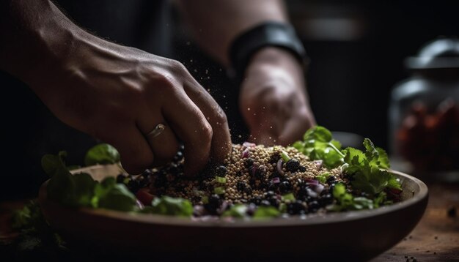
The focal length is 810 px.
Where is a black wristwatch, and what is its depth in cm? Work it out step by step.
Pixel: (262, 41)
Opposite edges: (229, 55), (297, 36)
Size in the image = √((297 − 229)² + (55 − 36)²) = 71 px
Physical size ≈ 6.5 cm
Depth = focal length × physical size ÷ size in the image = 810 × 6.5 ÷ 71 = 74.2 cm
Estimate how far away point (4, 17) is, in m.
0.458
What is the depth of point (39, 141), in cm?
67.9
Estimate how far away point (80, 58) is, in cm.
45.3
